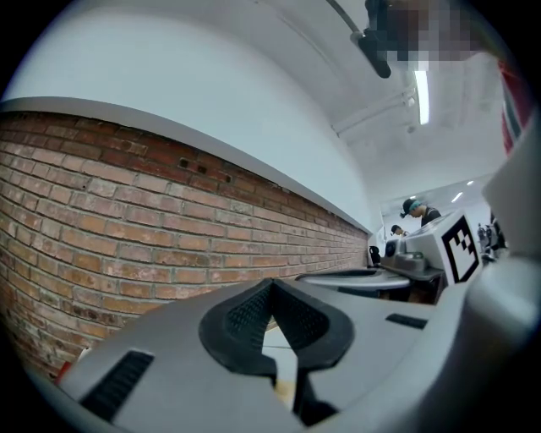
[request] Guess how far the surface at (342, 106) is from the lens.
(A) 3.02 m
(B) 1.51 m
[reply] (B)
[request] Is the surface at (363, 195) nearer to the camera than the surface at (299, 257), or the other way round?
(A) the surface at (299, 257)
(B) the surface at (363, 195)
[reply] (A)
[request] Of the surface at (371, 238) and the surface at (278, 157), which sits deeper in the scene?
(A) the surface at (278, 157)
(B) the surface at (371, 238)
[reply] (B)
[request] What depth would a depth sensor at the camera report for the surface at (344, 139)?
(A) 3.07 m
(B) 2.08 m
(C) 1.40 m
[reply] (B)
